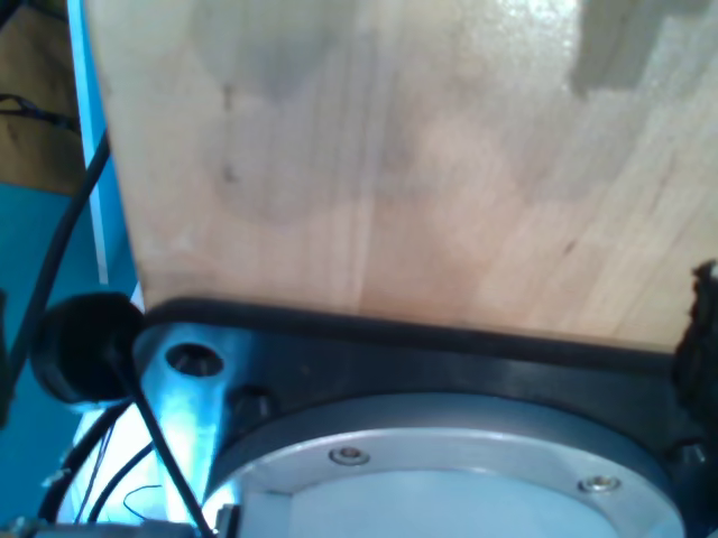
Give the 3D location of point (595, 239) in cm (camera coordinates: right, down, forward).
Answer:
(4.1, -0.6, 11.7)

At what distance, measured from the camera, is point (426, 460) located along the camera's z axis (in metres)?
0.143

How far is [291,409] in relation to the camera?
5.71 inches

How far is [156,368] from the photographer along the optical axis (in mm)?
144

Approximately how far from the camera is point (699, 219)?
0.112m

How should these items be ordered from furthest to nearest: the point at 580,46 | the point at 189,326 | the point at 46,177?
the point at 46,177 > the point at 189,326 > the point at 580,46

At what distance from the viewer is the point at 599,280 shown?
0.124 meters

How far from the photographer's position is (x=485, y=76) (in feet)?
0.317

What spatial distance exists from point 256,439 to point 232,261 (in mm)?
42

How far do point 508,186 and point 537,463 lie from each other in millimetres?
64

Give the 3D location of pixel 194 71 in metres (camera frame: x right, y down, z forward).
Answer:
(-0.023, -0.029, 0.099)

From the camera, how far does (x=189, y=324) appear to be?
13.3 centimetres

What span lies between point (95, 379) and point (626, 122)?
0.372 ft

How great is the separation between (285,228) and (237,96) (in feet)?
0.086

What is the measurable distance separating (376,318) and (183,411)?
0.052 m

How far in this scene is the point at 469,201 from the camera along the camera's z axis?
113 millimetres

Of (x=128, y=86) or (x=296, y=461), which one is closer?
(x=128, y=86)

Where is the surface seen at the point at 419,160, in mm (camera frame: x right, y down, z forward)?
(10, -18, 108)

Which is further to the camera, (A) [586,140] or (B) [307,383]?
(B) [307,383]

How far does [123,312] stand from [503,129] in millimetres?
94

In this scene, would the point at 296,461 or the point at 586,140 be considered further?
the point at 296,461

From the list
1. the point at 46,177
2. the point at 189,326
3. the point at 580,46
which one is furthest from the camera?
the point at 46,177

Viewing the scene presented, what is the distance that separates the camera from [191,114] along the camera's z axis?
0.105 meters
